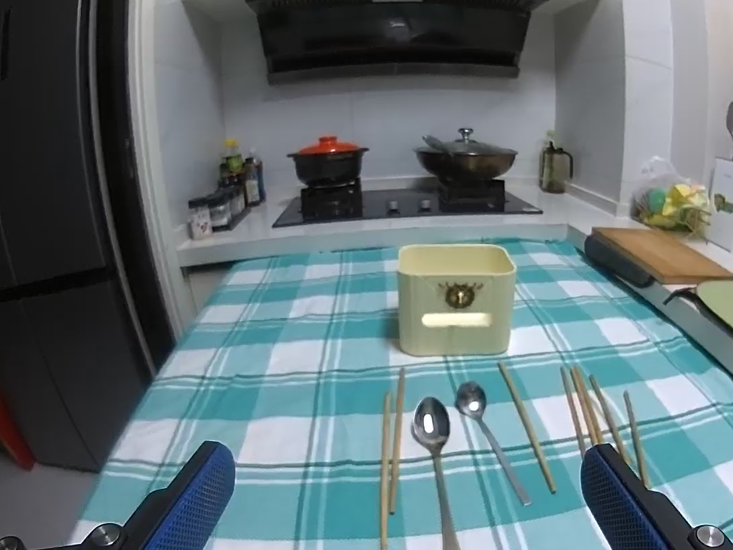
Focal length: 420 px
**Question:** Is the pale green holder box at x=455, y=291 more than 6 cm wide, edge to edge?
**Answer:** yep

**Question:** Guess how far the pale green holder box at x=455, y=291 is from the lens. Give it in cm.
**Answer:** ~53.9 cm

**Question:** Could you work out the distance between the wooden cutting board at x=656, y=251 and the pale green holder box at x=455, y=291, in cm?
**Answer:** ~53.0 cm

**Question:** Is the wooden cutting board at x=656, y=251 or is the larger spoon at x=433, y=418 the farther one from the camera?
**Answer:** the wooden cutting board

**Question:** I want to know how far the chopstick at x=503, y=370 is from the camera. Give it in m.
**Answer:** ~0.548 m

